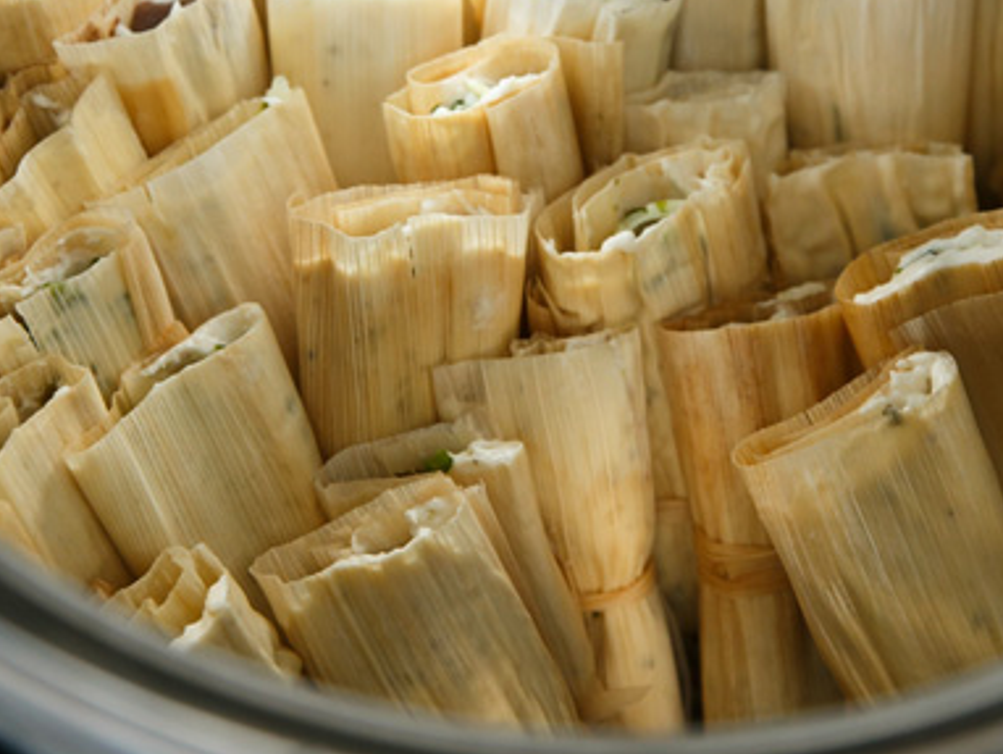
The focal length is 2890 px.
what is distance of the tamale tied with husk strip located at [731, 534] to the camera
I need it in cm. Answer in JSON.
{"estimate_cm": 61.9}

